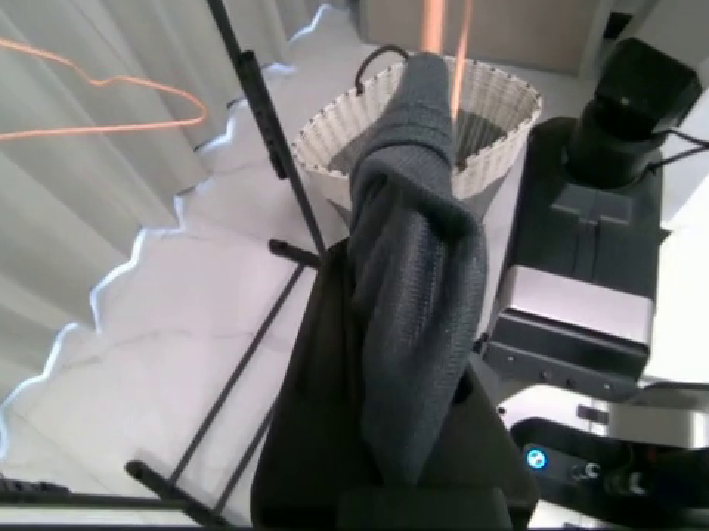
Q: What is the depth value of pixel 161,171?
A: 146.1 cm
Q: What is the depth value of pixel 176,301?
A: 142.7 cm
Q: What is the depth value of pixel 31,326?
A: 130.8 cm
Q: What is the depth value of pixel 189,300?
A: 142.4 cm
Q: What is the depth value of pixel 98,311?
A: 143.9 cm
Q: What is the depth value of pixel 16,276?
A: 117.0 cm
